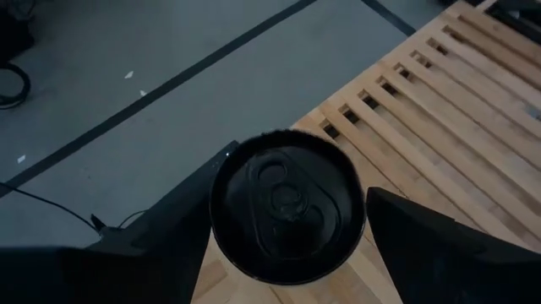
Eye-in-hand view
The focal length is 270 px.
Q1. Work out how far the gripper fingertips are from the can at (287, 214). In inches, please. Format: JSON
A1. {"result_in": 0.9}

